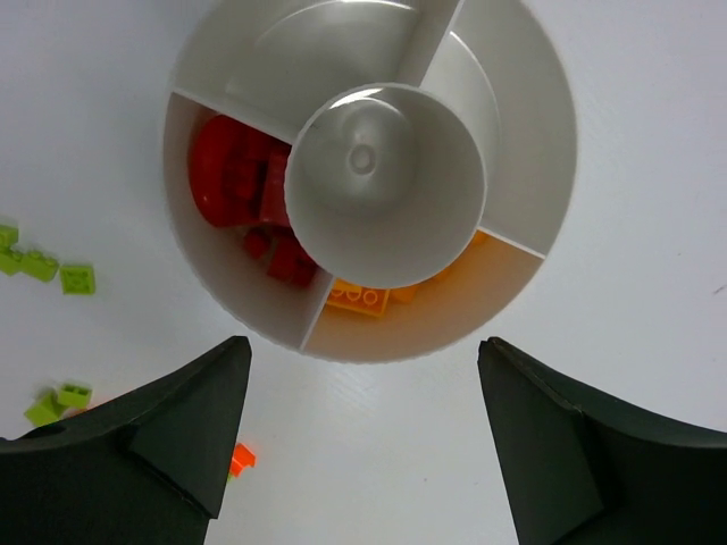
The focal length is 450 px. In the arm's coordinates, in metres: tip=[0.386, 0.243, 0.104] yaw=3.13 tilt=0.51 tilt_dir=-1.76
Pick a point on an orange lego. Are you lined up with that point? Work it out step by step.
Orange lego: pixel (369, 301)
Spot straight below the gripper: (352, 284)
Offset right in the picture ≈ 0.008 m
Offset up in the picture ≈ -0.010 m
Picture right, in the arm's axes = (cos(yaw), sin(yaw)) = (cos(3.13), sin(3.13)) = (-1.000, 0.012)
Picture up, in the arm's axes = (-sin(yaw), cos(yaw)) = (-0.012, -1.000)
Move = offset right * picture right + offset up * picture up = 0.008 * (-1.000, 0.012) + (-0.010) * (-0.012, -1.000) = (-0.008, 0.010) m
Target = tip + move = (0.386, 0.243) + (-0.008, 0.010) = (0.378, 0.253) m
Distance to move = sqrt((-0.008)^2 + 0.010^2) = 0.013 m
Lined up (within 0.02 m)? 0.013 < 0.02, so yes
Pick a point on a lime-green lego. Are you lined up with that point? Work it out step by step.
Lime-green lego: pixel (76, 277)
Spot straight below the gripper: (352, 284)
Offset right in the picture ≈ -0.151 m
Offset up in the picture ≈ -0.013 m
Picture right, in the arm's axes = (cos(yaw), sin(yaw)) = (cos(3.13), sin(3.13)) = (-1.000, 0.012)
Picture up, in the arm's axes = (-sin(yaw), cos(yaw)) = (-0.012, -1.000)
Move = offset right * picture right + offset up * picture up = -0.151 * (-1.000, 0.012) + (-0.013) * (-0.012, -1.000) = (0.151, 0.011) m
Target = tip + move = (0.386, 0.243) + (0.151, 0.011) = (0.537, 0.254) m
Distance to move = sqrt(0.151^2 + 0.011^2) = 0.151 m
Lined up (within 0.02 m)? 0.151 >= 0.02, so no
